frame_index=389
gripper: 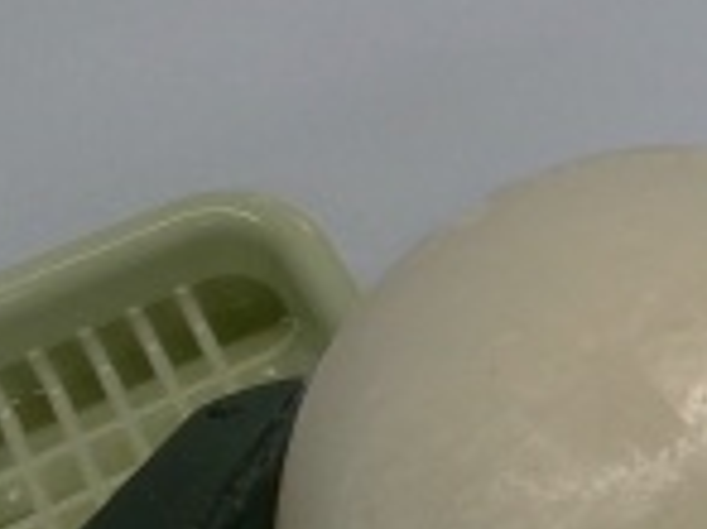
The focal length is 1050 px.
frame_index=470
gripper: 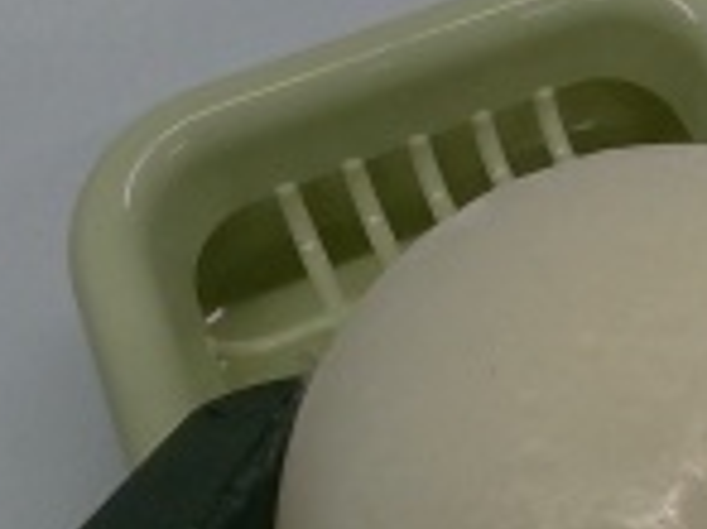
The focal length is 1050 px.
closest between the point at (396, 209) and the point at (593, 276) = point at (593, 276)
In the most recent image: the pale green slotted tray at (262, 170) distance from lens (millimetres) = 131
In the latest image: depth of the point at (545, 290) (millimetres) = 74
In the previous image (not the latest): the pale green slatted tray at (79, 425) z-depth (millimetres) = 187
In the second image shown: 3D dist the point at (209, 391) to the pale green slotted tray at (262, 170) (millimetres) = 28
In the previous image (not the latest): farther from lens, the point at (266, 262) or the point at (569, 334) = point at (266, 262)
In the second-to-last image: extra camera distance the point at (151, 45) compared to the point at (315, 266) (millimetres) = 76
